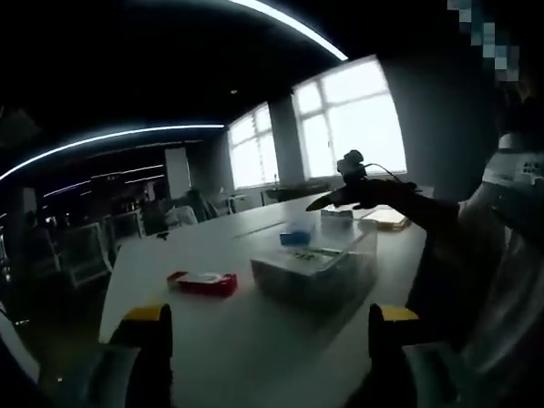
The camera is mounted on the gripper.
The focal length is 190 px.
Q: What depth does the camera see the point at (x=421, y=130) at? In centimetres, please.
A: Looks like 164.9 cm.
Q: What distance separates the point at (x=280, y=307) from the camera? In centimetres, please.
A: Maybe 24.7 cm.
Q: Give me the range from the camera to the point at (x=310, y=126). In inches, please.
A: Around 119.1 in.
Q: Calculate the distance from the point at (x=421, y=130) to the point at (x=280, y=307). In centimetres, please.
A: roughly 247.4 cm
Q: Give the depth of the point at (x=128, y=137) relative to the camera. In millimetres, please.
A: Around 3678 mm.
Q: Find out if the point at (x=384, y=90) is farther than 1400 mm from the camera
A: yes
